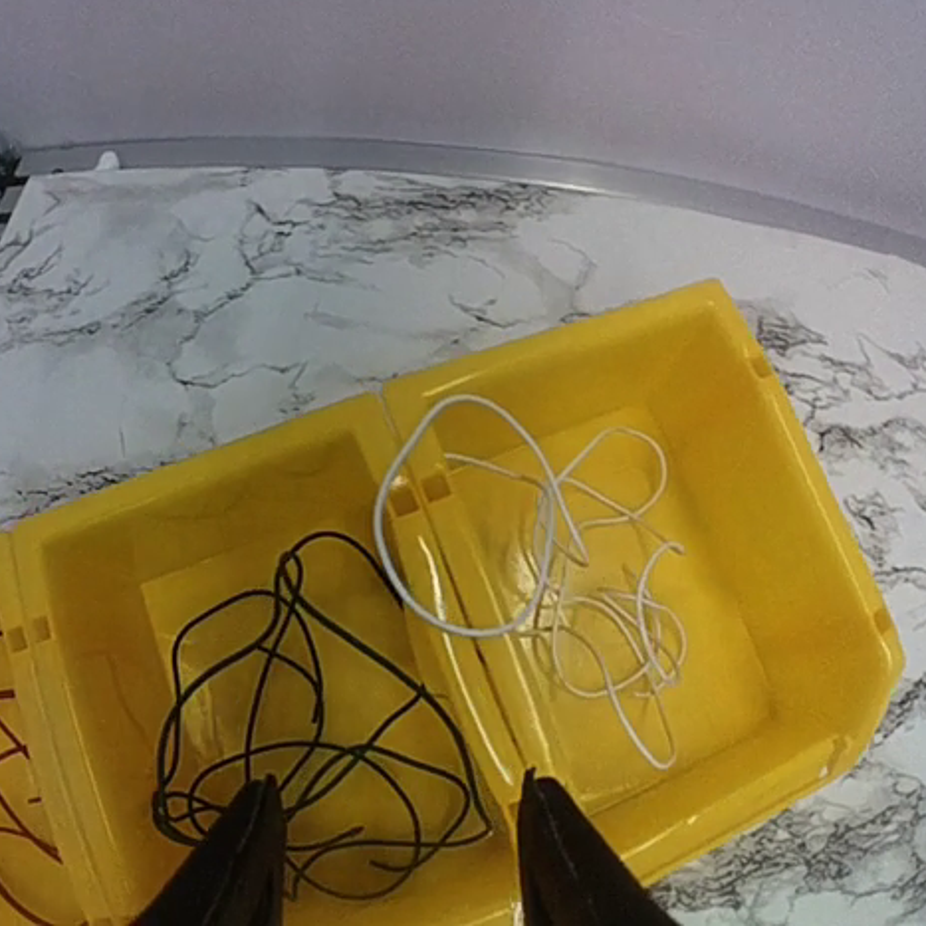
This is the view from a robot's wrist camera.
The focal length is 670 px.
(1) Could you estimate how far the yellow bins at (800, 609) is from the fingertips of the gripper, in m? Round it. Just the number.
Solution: 0.17
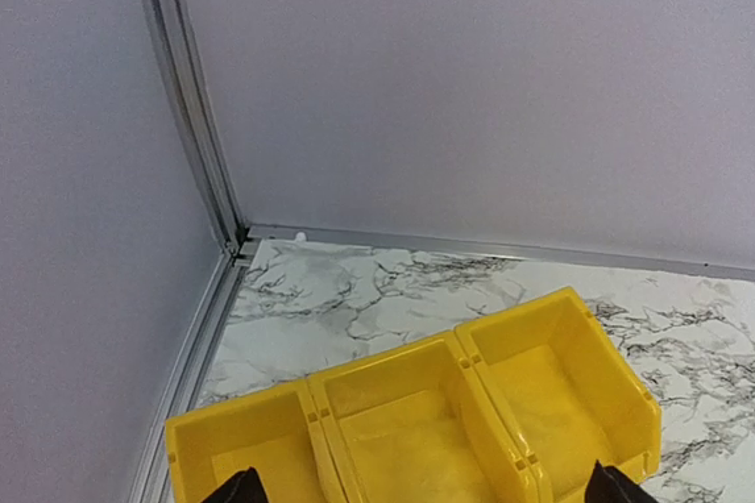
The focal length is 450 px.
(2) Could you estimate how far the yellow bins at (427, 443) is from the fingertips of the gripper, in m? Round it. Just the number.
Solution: 0.29
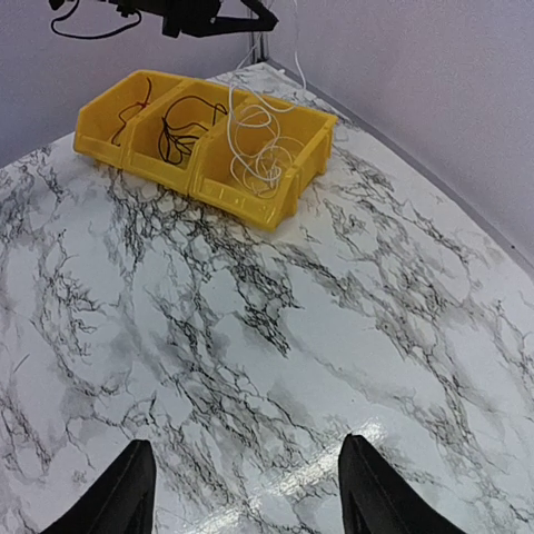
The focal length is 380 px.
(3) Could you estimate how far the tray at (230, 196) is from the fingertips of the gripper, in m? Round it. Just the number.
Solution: 0.37
